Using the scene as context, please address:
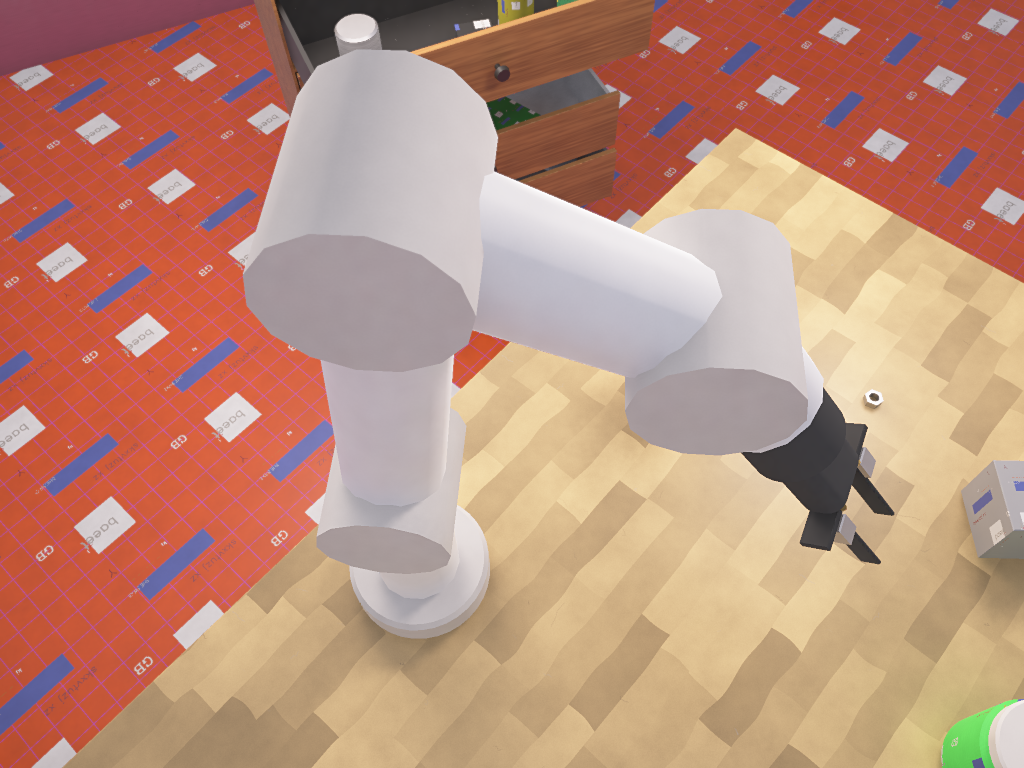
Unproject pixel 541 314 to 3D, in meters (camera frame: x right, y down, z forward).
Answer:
(0.013, -0.031, 0.388)

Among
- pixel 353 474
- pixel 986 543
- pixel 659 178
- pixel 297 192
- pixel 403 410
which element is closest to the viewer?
pixel 297 192

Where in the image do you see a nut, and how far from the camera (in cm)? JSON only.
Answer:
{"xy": [871, 402], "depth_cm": 86.0}

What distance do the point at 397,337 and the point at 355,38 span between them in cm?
123.1

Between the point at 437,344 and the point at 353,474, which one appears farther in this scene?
the point at 353,474

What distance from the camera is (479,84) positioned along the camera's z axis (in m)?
1.47

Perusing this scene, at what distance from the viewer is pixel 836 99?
2.37 metres

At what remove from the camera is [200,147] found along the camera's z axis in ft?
7.59

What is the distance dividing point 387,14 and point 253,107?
0.91 metres

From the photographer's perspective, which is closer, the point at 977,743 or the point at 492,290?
the point at 492,290

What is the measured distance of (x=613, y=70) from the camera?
8.020ft

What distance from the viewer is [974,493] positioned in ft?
2.60

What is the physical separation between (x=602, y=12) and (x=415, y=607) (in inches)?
44.39

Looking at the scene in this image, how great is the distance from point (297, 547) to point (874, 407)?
1.916 ft

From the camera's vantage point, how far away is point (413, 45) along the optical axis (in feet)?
5.23

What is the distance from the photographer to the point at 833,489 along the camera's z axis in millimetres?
550

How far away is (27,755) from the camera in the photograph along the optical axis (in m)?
1.53

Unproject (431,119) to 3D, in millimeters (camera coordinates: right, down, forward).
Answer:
(-33, -107, 348)
